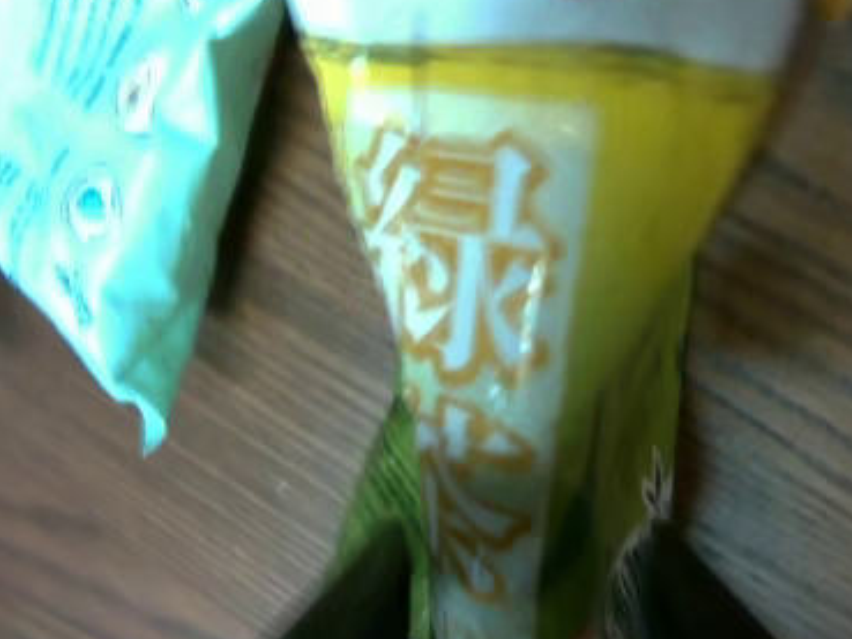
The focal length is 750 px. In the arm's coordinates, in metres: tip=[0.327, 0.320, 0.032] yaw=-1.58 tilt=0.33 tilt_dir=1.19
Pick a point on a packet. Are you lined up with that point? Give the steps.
Packet: at (81, 10)
Where the gripper would land: (522, 559)
Offset right in the picture ~ -0.071 m
Offset up in the picture ~ 0.067 m
Picture right, in the arm's axes = (cos(yaw), sin(yaw)) = (cos(-1.58), sin(-1.58)) = (-0.009, -1.000)
Picture up, in the arm's axes = (-sin(yaw), cos(yaw)) = (1.000, -0.009)
Move = offset right * picture right + offset up * picture up = -0.071 * (-0.009, -1.000) + 0.067 * (1.000, -0.009) = (0.068, 0.070) m
Goal = tip + move = (0.327, 0.320) + (0.068, 0.070) = (0.395, 0.390) m
Distance to move = sqrt(0.068**2 + 0.070**2) = 0.098 m
Lined up (within 0.02 m)? 0.098 >= 0.02, so no
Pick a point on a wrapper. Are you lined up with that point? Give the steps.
Wrapper: at (548, 19)
Where the gripper would land: (522, 559)
Offset right in the picture ~ 0.006 m
Offset up in the picture ~ 0.064 m
Picture right, in the arm's axes = (cos(yaw), sin(yaw)) = (cos(-1.58), sin(-1.58)) = (-0.009, -1.000)
Picture up, in the arm's axes = (-sin(yaw), cos(yaw)) = (1.000, -0.009)
Move = offset right * picture right + offset up * picture up = 0.006 * (-0.009, -1.000) + 0.064 * (1.000, -0.009) = (0.064, -0.007) m
Goal = tip + move = (0.327, 0.320) + (0.064, -0.007) = (0.391, 0.313) m
Distance to move = sqrt(0.064**2 + (-0.007)**2) = 0.064 m
Lined up (within 0.02 m)? 0.064 >= 0.02, so no
